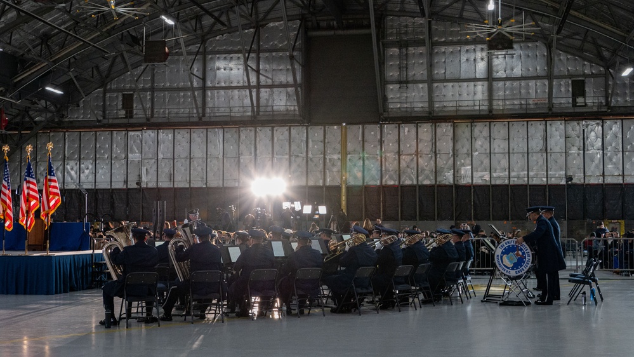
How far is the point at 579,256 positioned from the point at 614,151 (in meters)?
5.49

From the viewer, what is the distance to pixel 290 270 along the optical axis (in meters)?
10.6

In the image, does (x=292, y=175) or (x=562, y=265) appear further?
(x=292, y=175)

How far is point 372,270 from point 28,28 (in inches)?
829

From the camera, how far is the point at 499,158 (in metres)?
29.2

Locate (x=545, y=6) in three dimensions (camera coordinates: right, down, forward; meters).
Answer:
(9.60, -7.21, 25.83)

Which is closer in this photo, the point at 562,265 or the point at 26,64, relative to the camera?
the point at 562,265

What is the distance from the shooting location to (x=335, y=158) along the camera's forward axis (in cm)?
2997

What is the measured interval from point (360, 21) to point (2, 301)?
22032 millimetres

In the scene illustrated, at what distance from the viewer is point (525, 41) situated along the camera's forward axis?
2917cm

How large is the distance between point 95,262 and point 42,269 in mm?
1693

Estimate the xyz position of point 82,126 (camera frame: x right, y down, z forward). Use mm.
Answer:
(-12048, -2654, 31547)

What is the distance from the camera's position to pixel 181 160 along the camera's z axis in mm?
30938

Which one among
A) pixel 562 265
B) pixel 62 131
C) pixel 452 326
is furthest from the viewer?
pixel 62 131

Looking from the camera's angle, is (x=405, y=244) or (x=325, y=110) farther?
(x=325, y=110)

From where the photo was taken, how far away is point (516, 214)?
95.2 ft

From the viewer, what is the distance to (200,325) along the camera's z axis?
9.41 meters

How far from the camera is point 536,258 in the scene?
12836mm

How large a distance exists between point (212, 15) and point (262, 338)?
68.1ft

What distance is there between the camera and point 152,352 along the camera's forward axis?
7188 millimetres

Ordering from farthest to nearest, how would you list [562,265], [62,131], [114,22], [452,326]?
[62,131] → [114,22] → [562,265] → [452,326]

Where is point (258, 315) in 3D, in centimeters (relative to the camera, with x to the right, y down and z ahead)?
(-100, 234, 1052)

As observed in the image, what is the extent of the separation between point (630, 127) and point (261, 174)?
1751 centimetres
